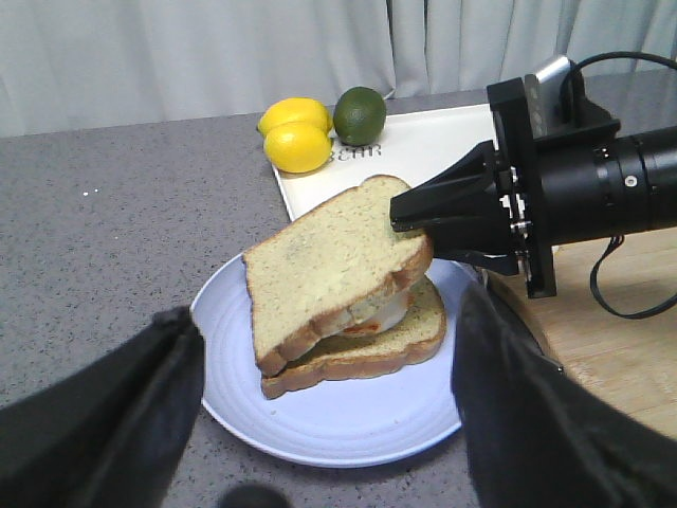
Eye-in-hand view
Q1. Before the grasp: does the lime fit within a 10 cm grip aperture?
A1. Yes.

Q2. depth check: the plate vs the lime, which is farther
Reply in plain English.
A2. Farther: the lime

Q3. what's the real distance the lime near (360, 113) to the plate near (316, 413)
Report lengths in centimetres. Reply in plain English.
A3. Around 38.5 cm.

